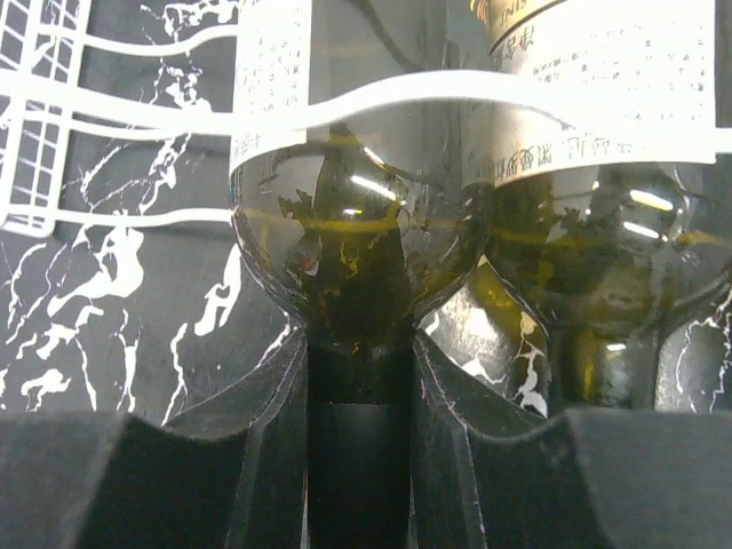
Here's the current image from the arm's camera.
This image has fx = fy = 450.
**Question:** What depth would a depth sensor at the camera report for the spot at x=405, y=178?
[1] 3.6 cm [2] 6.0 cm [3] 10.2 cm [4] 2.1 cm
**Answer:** [3] 10.2 cm

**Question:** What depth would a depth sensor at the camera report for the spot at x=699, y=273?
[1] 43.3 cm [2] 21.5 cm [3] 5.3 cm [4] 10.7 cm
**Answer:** [4] 10.7 cm

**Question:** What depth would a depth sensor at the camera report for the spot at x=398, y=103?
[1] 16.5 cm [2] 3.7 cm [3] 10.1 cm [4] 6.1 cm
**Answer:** [3] 10.1 cm

